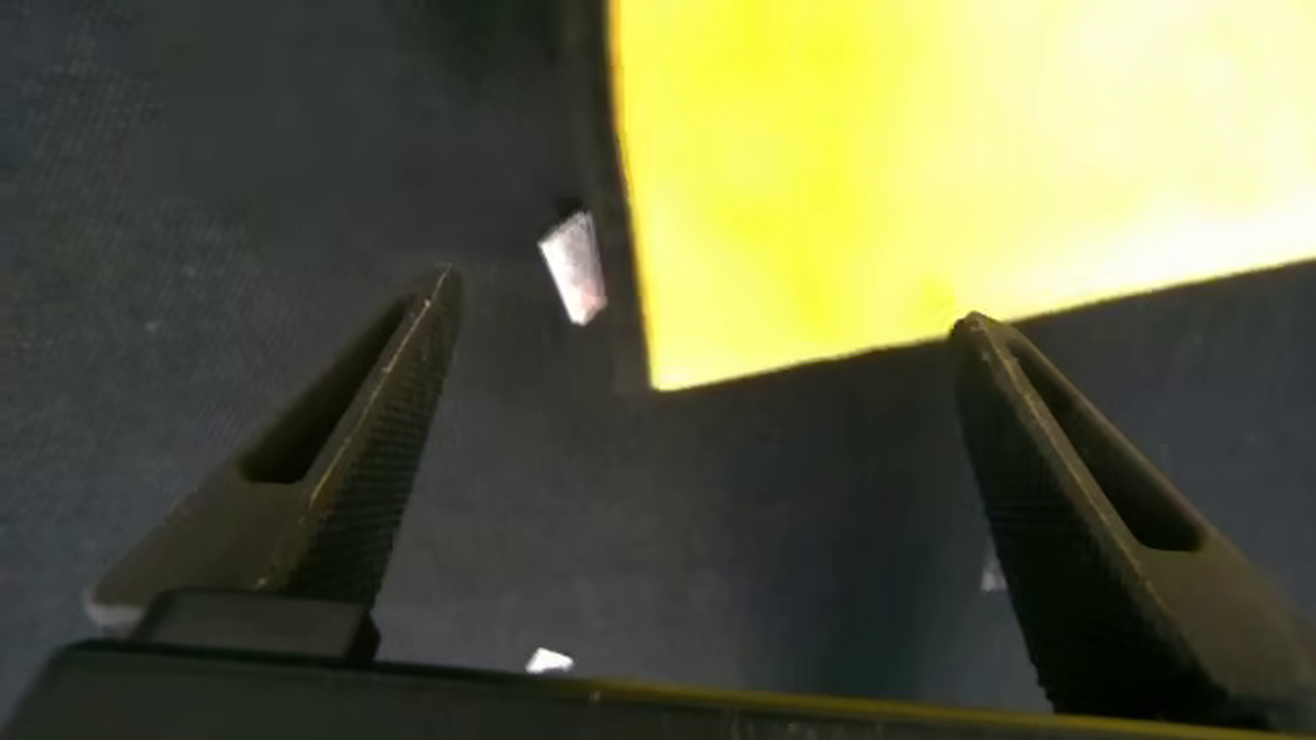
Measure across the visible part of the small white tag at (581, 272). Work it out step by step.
Real size ≈ 2.5 cm
Edges: (560, 222), (598, 311)
Size in the image = √((598 − 560)² + (311 − 222)²) = 97 px
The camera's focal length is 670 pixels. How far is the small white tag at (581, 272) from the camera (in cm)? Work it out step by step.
Depth = focal length × real size ÷ size in the image = 670 × 2.5 ÷ 97 = 17.3 cm
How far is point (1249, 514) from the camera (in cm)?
24.2
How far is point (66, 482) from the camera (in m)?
0.176
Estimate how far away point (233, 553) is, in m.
0.069
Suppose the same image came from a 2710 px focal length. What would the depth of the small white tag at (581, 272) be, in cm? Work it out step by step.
Depth = focal length × real size ÷ size in the image = 2710 × 2.5 ÷ 97 = 69.8 cm
